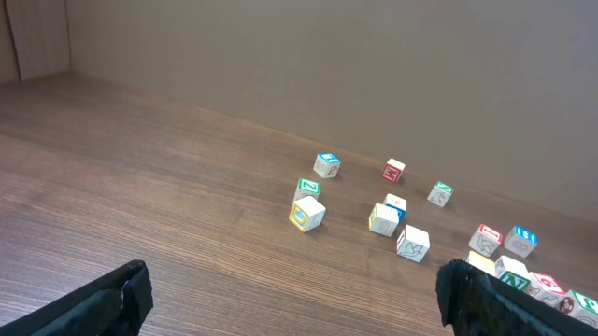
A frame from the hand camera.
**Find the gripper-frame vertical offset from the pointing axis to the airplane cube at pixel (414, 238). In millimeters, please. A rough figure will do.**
down 171

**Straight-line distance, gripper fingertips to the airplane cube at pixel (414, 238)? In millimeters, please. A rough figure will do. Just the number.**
319

